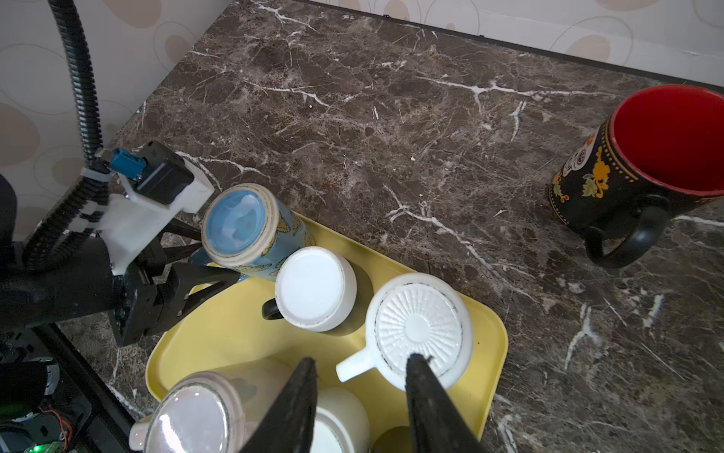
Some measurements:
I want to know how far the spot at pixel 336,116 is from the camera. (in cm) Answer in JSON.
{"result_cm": 42.6}
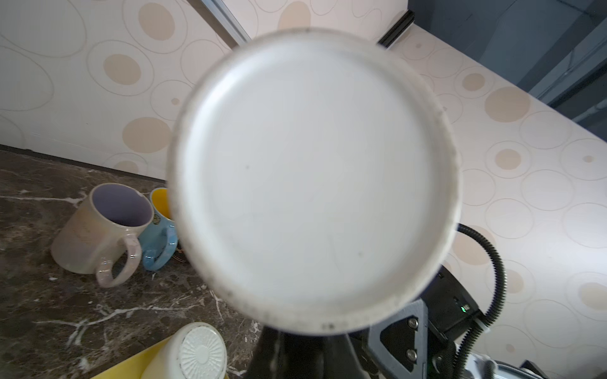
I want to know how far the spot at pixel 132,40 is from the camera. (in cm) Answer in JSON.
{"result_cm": 39.6}
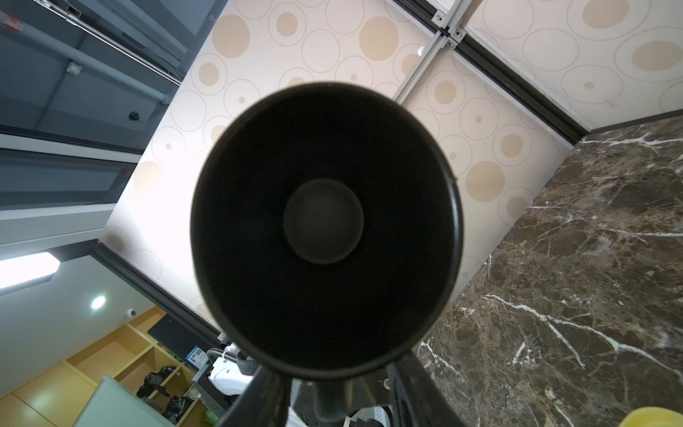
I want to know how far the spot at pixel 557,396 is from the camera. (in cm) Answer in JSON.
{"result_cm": 32.4}
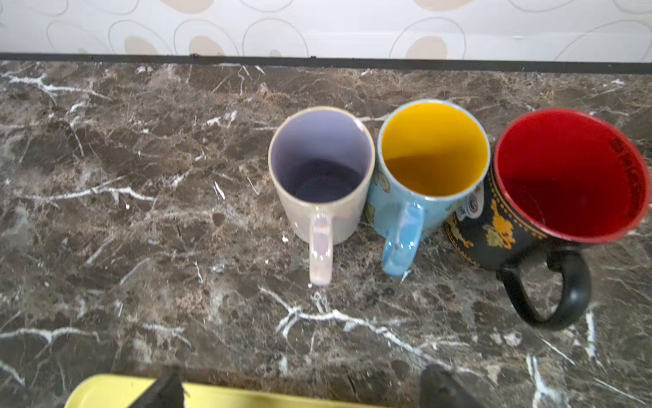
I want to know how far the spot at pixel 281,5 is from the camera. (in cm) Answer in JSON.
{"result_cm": 39.6}
